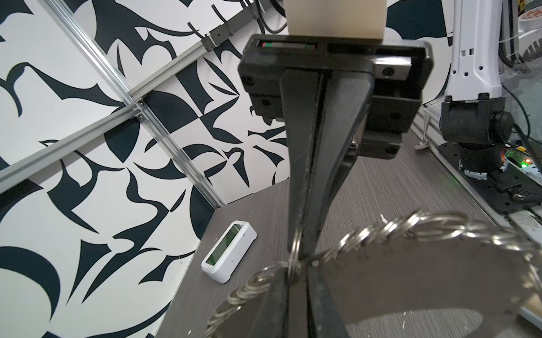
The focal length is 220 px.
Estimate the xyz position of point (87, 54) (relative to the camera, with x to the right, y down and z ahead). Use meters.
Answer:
(-0.513, -0.305, 0.672)

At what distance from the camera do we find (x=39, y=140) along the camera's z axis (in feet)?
1.745

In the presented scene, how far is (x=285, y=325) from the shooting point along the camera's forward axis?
0.074 m

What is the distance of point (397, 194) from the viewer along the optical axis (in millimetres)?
448

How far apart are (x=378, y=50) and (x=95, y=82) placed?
81.0 cm

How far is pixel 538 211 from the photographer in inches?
11.11

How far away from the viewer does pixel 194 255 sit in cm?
74.6

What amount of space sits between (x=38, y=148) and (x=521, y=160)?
0.959m

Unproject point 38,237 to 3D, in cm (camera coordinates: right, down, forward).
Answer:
(-43.8, 11.9, 48.8)

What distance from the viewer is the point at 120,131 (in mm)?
698

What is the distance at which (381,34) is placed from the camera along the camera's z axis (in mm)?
109

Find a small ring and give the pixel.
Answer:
[294, 251]

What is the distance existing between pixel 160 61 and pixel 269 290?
761 millimetres

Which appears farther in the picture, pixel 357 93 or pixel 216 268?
pixel 216 268

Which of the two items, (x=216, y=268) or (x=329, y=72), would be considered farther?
(x=216, y=268)

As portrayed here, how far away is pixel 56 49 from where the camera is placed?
61.7 centimetres

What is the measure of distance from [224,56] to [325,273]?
0.667 metres
